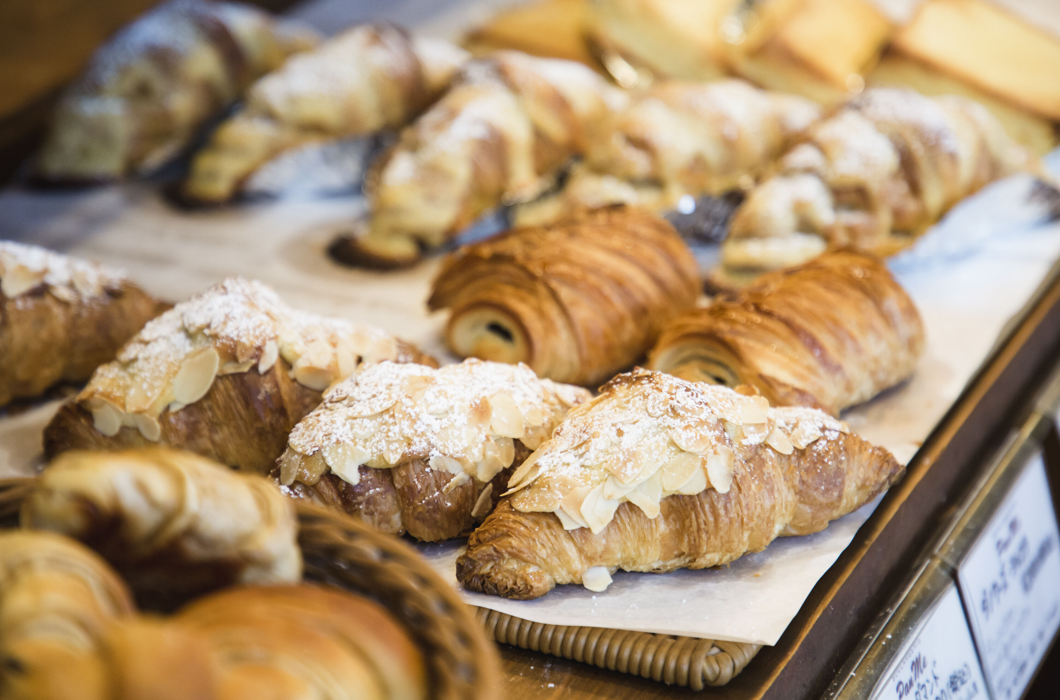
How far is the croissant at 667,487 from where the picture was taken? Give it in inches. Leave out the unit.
19

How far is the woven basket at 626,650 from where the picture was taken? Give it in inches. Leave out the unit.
18

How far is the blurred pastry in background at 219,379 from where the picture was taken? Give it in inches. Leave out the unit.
22

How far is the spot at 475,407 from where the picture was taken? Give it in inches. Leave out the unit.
20

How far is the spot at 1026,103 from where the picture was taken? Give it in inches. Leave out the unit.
32

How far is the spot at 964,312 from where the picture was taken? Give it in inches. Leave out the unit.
27

